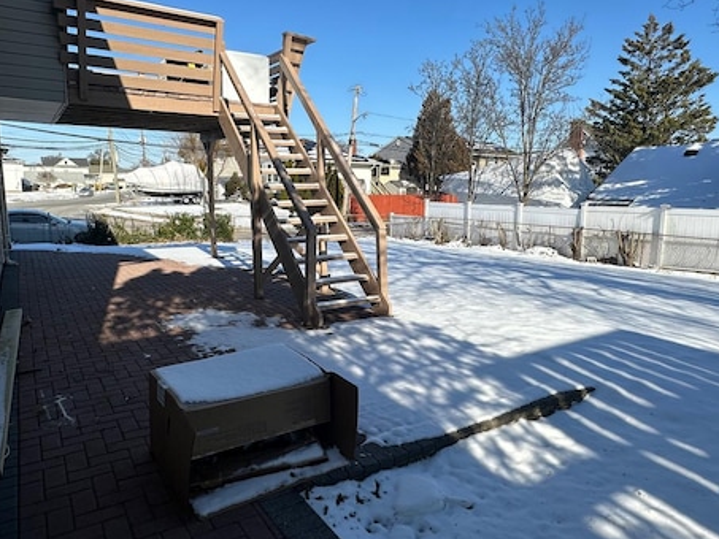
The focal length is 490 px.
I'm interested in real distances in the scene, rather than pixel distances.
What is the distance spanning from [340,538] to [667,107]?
33751mm

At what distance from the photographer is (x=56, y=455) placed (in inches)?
113

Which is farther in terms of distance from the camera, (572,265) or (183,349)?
(572,265)

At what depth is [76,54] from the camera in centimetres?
624

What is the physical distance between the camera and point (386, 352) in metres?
4.76

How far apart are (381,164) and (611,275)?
3387 cm

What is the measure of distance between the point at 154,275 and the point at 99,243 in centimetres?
556

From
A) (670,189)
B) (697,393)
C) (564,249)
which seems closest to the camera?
(697,393)

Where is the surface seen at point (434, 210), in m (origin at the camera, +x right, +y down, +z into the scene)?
(2.76, -2.22, 18.25)

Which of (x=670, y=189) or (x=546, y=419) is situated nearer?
(x=546, y=419)

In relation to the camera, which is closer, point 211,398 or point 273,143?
point 211,398

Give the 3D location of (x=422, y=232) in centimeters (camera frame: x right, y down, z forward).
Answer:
(237, -140, 1841)

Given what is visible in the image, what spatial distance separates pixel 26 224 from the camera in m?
14.1

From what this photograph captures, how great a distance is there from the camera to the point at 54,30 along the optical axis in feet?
20.2

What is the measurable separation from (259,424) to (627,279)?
957 centimetres

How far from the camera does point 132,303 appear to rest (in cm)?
630

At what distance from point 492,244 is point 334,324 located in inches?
461

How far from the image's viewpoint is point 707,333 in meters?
5.83

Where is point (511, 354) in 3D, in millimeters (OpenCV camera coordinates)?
(1471, 818, 4782)

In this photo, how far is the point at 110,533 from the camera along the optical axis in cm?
228

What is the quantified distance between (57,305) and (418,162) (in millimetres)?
28485

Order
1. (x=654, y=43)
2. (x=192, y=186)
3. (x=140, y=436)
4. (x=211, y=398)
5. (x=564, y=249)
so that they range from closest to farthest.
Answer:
(x=211, y=398) < (x=140, y=436) < (x=564, y=249) < (x=654, y=43) < (x=192, y=186)

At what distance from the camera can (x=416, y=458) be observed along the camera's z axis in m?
3.01
